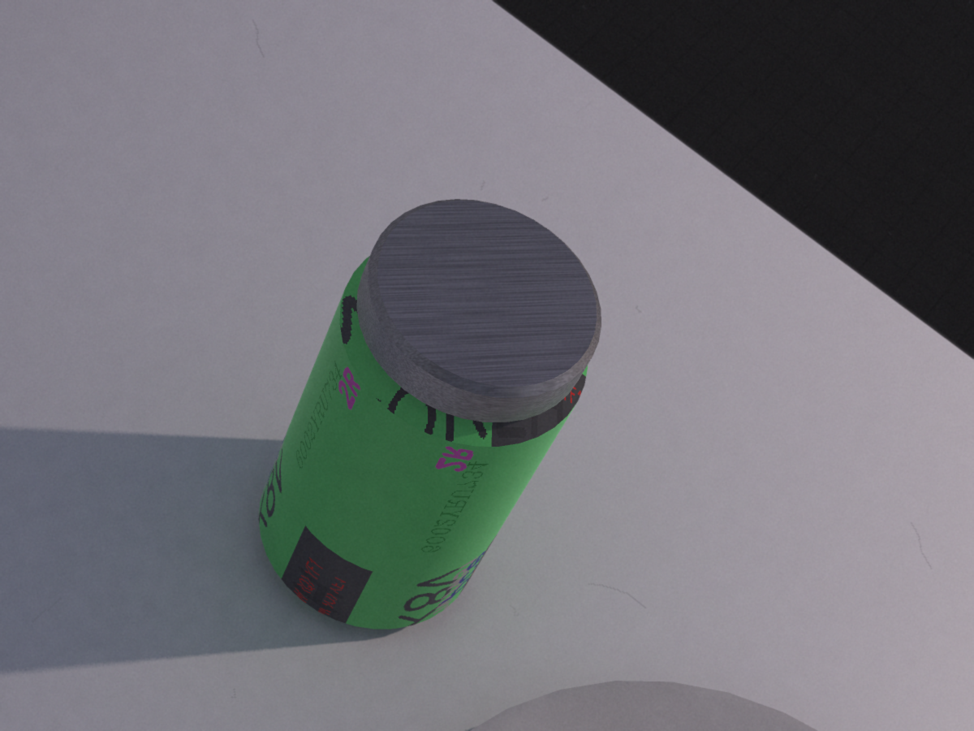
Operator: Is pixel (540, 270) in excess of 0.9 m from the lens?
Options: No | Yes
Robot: No
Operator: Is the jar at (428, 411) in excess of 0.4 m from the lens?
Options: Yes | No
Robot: Yes
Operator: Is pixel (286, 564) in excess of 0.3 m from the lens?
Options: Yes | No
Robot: Yes
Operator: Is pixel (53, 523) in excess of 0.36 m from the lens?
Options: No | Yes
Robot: Yes
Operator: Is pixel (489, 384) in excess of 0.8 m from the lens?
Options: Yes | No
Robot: No
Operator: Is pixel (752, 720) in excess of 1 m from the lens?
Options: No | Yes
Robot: No
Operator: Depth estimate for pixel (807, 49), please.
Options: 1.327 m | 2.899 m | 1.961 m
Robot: 1.961 m
